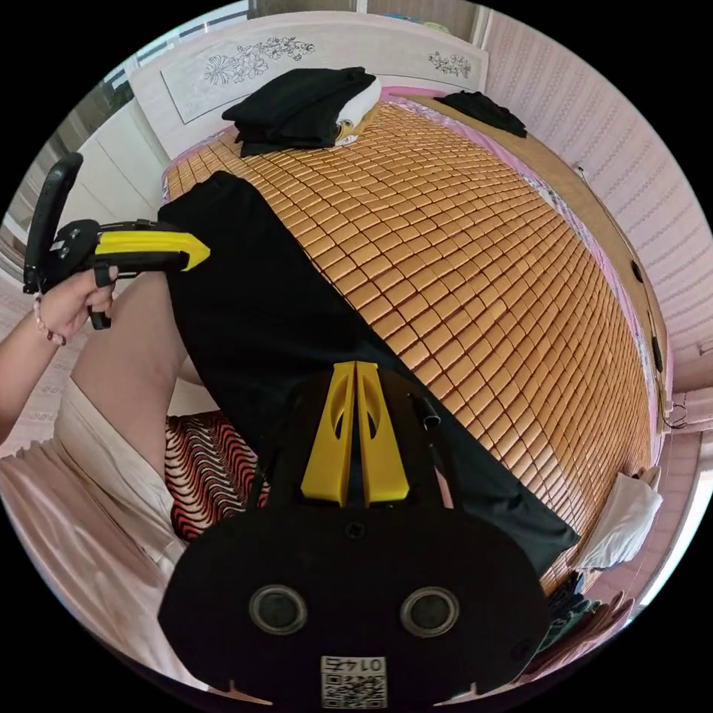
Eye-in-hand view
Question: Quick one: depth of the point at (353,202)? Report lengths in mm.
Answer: 290 millimeters

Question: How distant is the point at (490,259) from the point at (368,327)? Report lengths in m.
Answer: 0.244 meters

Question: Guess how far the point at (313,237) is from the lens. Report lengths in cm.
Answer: 27.2 centimeters

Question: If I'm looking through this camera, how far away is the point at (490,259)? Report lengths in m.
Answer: 0.286 meters

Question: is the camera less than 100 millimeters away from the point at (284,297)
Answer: no

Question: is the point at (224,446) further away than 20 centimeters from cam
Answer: yes

